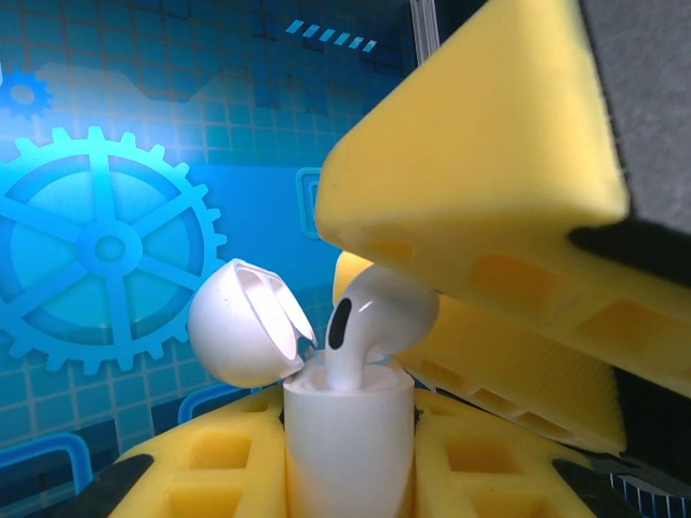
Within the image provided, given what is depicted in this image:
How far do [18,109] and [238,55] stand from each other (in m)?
0.29

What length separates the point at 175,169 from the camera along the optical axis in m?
0.55

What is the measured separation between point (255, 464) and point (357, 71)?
782mm

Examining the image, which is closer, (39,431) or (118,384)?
(39,431)

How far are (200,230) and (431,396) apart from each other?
530 millimetres

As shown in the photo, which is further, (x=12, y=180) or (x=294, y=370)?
(x=12, y=180)

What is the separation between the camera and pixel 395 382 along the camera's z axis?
0.216 feet

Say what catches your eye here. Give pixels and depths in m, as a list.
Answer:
- round lid (243, 325): 0.071 m
- white charging case (348, 442): 0.059 m

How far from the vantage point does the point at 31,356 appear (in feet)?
1.46

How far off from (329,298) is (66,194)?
1.271ft

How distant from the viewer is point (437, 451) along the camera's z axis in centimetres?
6.8

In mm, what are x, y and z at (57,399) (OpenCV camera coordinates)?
(-315, 155, 456)

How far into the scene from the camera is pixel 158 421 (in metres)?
0.52

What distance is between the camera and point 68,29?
484 mm

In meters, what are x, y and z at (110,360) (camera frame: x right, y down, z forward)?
(-0.276, 0.121, 0.490)

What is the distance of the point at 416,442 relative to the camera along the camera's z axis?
0.231 ft

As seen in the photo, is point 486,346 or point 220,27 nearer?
point 486,346

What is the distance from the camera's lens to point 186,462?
0.204ft
